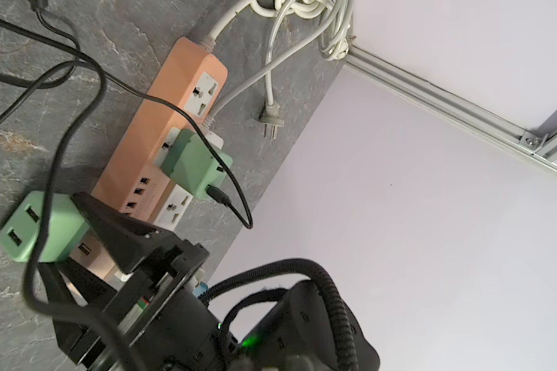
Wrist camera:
Distance of the green adapter near 190,165 from the lens? Reply in plain English. -> From the lens, the green adapter near 190,165 is about 33.0 cm away.
How wide do my fingers need to spread to hold the green adapter near 190,165? Reply in plain English. -> For the green adapter near 190,165, the width is 4.9 cm.
